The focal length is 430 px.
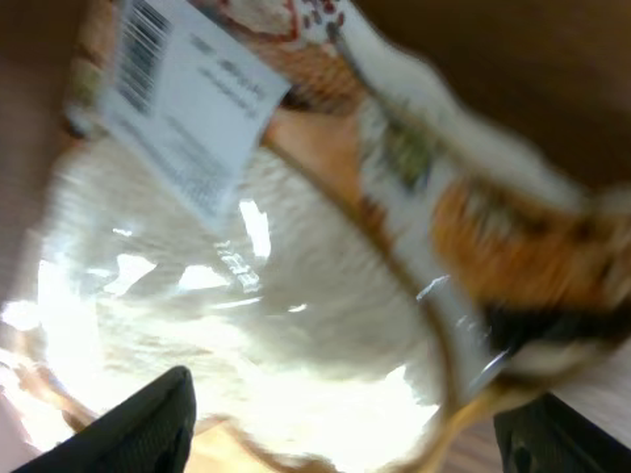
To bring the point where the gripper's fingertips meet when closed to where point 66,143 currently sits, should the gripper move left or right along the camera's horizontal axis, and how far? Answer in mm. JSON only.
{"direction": "left", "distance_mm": 88}

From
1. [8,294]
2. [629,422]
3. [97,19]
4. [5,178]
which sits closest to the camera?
[629,422]

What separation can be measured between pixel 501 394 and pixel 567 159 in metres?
0.049

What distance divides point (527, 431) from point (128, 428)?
6.7cm

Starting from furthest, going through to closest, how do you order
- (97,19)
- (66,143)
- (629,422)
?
1. (66,143)
2. (97,19)
3. (629,422)

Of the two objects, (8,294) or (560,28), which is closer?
(560,28)

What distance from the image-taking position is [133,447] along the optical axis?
2.72 inches

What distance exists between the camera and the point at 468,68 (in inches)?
3.31

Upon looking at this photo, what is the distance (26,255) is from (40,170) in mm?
40

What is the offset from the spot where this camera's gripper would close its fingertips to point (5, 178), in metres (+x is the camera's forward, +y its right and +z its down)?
(0.073, -0.123, -0.057)

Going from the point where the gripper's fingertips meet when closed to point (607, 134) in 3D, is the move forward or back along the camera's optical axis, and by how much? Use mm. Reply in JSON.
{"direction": "back", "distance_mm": 19}

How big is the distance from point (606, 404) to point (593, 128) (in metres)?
0.059

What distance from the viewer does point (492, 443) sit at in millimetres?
106

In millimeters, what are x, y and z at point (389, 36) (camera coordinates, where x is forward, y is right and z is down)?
(91, 16, -43)

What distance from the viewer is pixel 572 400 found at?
0.300ft

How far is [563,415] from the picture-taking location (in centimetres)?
6.7

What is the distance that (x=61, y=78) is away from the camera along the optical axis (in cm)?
13.9

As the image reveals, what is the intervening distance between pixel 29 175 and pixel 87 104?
0.043 metres

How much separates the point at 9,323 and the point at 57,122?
10.4 cm

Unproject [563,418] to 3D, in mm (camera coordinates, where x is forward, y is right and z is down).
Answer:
(66, 40, 29)

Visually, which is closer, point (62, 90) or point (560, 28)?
point (560, 28)

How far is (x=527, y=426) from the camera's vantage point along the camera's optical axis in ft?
0.238

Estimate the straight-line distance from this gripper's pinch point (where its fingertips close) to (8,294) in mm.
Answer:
167

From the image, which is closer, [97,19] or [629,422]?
[629,422]

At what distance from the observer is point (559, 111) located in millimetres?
79

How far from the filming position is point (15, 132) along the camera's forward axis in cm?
15.7

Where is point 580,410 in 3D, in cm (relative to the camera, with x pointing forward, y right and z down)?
(9.1, 5.9, 3.9)
